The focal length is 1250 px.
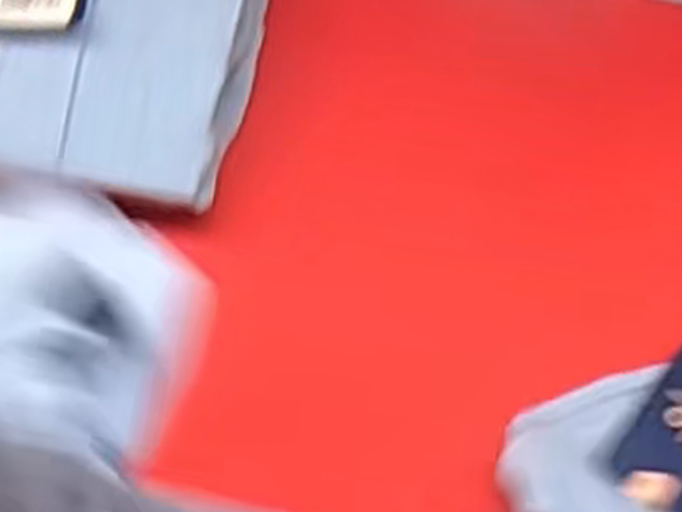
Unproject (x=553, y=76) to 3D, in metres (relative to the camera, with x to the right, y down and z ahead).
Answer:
(0.103, -0.087, 0.602)

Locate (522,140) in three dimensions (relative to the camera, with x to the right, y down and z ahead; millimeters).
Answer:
(87, -55, 593)

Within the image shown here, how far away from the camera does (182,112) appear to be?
0.520 metres

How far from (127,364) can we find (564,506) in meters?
0.222

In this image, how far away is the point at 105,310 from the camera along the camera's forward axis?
0.269 m

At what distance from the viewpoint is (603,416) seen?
481mm

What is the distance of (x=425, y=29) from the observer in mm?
604

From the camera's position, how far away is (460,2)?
0.613 m

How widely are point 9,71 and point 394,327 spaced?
0.667ft

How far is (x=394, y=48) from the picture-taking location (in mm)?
599

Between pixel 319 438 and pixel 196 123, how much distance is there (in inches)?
5.85

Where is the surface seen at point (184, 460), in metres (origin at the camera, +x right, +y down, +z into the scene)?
(-0.065, 0.085, 0.533)

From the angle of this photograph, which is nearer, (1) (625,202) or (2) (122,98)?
(2) (122,98)

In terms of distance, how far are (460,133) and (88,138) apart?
0.178m

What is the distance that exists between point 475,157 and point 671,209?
94 mm

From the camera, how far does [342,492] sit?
1.824ft

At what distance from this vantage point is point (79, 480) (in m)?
0.269

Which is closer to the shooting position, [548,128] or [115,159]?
[115,159]

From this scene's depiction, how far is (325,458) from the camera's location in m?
0.557

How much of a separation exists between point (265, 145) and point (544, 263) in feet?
0.461
